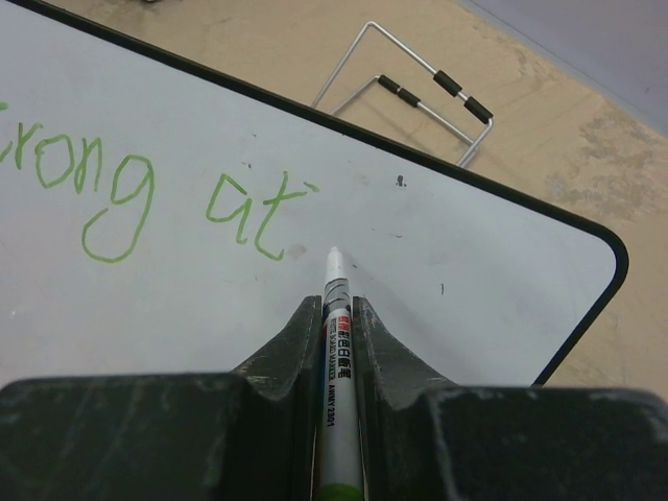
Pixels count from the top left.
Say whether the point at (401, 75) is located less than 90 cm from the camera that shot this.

yep

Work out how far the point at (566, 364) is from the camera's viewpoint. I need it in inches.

Approximately 14.5 in.

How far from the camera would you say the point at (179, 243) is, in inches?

8.0 in, roughly.

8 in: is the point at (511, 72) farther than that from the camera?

yep

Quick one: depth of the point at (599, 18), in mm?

The camera is 455 mm from the point at (599, 18).

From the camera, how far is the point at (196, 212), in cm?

It's 19.7 cm away.

